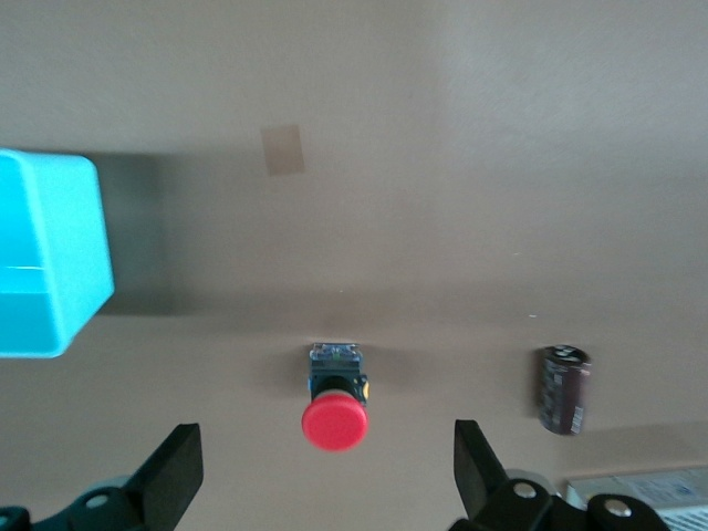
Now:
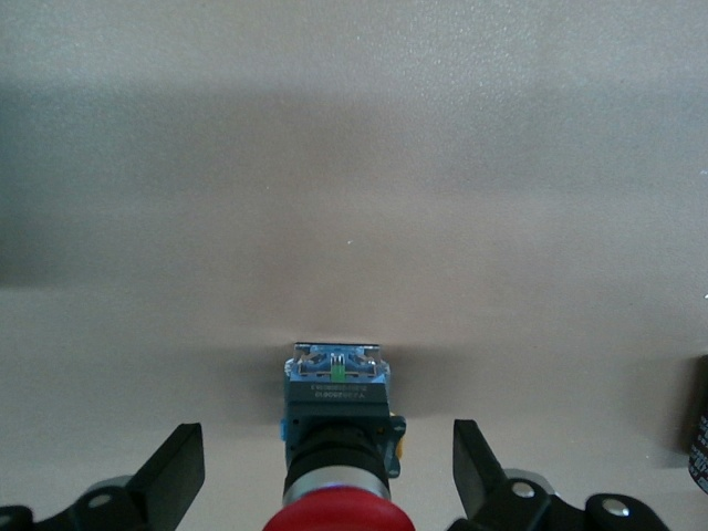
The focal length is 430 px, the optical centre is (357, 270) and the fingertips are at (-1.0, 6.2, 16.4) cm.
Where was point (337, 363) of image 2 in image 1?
[336, 352]
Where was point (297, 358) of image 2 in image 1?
[315, 350]
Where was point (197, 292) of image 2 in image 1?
[264, 317]
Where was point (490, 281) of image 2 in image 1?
[414, 309]
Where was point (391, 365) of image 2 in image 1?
[363, 354]
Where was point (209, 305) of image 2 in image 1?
[270, 323]
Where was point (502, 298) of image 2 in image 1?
[421, 318]
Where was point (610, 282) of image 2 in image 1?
[477, 308]
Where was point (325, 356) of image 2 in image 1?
[330, 349]
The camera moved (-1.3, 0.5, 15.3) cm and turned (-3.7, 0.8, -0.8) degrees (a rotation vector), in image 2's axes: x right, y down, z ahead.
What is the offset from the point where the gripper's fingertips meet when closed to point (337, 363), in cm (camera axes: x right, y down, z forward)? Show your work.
Same point in image 1: (336, 352)
Lens distortion: small
With the camera's turn undone = (336, 352) rotated by (3.7, -0.8, 0.8) degrees = (329, 323)
Parallax in y = 323 - 363 = -40 px
Pixels from centre = 323 - 270 = 53 px
Depth = (focal length * move down - pixels from centre * move ahead) / parallax = (430 * 0.5 - 53 * 15.3) / (-40) = (215 - 810.9) / (-40) = -595.9 / (-40) = 14.9 cm
Right of the camera = (x - centre x) * depth / focal length = (337 - 357) * 14.9 / 430 = -0.7 cm
Down from the camera = (y - centre y) * depth / focal length = (363 - 270) * 14.9 / 430 = 3.2 cm
Offset = (right, down, depth) - fingertips = (-0.7, 3.2, 14.9) - (-1.0, 6.2, 16.4) = (0.3, -3.0, -1.5) cm
Between the fingers? no
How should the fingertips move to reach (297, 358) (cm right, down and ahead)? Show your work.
Same point in image 1: (315, 350)
Lens distortion: small
With the camera's turn undone = (315, 350) rotated by (3.7, -0.8, 0.8) degrees = (308, 321)
Parallax in y = 321 - 358 = -37 px
Pixels from centre = 321 - 270 = 51 px
Depth = (focal length * move down - pixels from centre * move ahead) / parallax = (430 * 0.5 - 51 * 15.3) / (-37) = (215 - 780.3) / (-37) = -565.3 / (-37) = 15.3 cm
Right of the camera = (x - centre x) * depth / focal length = (297 - 357) * 15.3 / 430 = -2.1 cm
Down from the camera = (y - centre y) * depth / focal length = (358 - 270) * 15.3 / 430 = 3.1 cm
Offset = (right, down, depth) - fingertips = (-2.1, 3.1, 15.3) - (-1.0, 6.2, 16.4) = (-1.1, -3.1, -1.1) cm
Between the fingers? no
